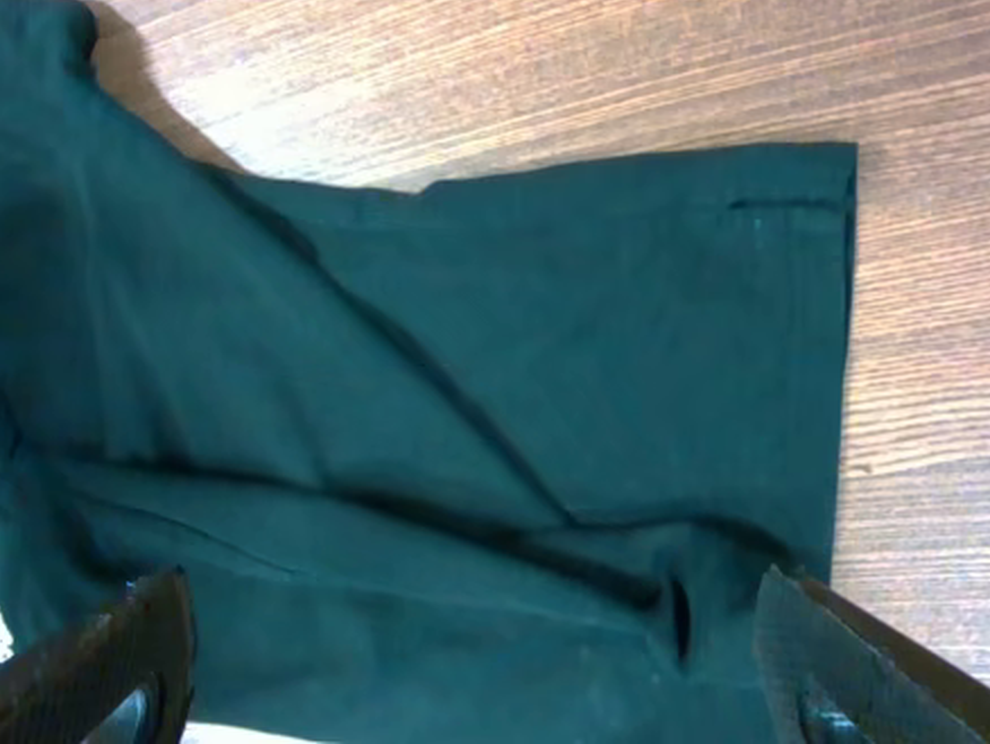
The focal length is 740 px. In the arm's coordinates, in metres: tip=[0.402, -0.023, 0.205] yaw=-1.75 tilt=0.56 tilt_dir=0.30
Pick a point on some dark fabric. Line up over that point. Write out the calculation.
Dark fabric: pixel (444, 408)
Spot straight below the gripper: (640, 454)
Offset right in the picture ≈ -0.087 m
Offset up in the picture ≈ 0.018 m
Picture right, in the arm's axes = (cos(yaw), sin(yaw)) = (cos(-1.75), sin(-1.75)) = (-0.178, -0.984)
Picture up, in the arm's axes = (-sin(yaw), cos(yaw)) = (0.984, -0.178)
Move = offset right × picture right + offset up × picture up = -0.087 × (-0.178, -0.984) + 0.018 × (0.984, -0.178) = (0.033, 0.082) m
Goal = tip + move = (0.402, -0.023) + (0.033, 0.082) = (0.435, 0.059) m
Length of the move = √(0.033² + 0.082²) = 0.088 m
Lined up to begin with (within 0.02 m)? 0.088 ≥ 0.02, so no
